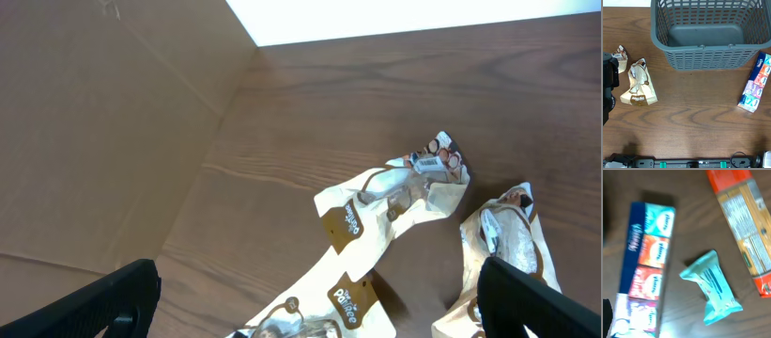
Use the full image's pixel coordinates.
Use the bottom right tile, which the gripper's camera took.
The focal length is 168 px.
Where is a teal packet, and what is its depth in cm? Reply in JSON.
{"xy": [710, 286], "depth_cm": 30.3}
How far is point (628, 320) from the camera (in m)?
0.274
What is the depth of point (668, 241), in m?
0.284
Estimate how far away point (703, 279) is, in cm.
30.1
